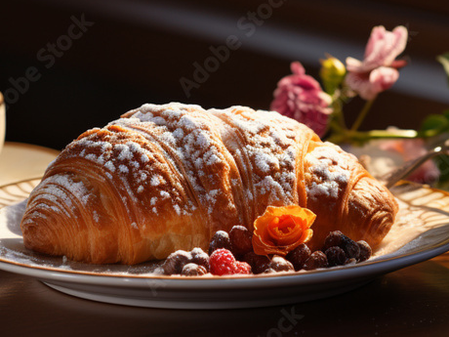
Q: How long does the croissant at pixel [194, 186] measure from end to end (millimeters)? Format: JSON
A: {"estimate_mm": 153}
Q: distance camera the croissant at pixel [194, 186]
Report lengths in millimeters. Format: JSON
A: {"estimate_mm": 672}
